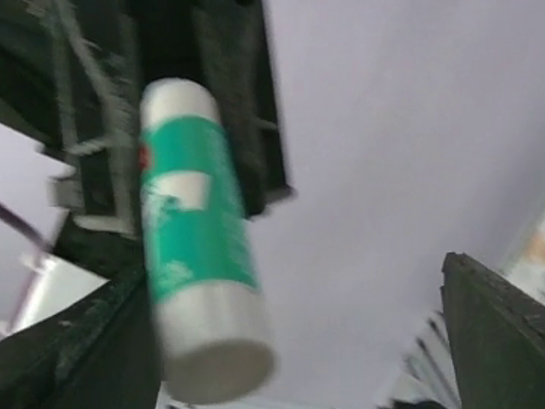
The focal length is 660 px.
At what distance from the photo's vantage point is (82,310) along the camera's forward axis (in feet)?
0.36

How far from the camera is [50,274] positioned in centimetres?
38.0

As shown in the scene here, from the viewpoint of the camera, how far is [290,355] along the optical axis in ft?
2.80

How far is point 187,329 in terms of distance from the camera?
108 millimetres

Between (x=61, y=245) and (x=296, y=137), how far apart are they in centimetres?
44.5

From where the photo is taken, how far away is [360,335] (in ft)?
2.79

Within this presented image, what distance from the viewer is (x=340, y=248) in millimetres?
813

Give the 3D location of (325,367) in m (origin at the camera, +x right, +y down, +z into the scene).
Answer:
(0.071, 0.213, 0.863)

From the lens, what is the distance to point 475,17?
736mm

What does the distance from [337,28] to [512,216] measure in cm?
31.5

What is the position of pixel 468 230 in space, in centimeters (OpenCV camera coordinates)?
(24.8, 3.2, 81.7)

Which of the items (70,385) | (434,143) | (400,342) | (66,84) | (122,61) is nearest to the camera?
(70,385)

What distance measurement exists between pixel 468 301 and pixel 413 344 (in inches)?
30.53

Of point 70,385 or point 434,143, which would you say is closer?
point 70,385

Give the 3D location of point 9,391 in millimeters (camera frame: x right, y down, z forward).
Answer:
(-30, 21, 76)

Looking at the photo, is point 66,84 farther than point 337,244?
No

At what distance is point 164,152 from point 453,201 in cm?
70.9

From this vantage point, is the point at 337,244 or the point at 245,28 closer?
the point at 245,28

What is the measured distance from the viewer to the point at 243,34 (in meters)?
0.19

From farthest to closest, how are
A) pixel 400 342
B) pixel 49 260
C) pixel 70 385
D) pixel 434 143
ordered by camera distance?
1. pixel 400 342
2. pixel 434 143
3. pixel 49 260
4. pixel 70 385

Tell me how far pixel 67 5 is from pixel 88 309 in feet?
0.37

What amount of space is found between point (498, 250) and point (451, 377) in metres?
0.17

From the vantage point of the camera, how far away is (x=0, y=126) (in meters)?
0.73
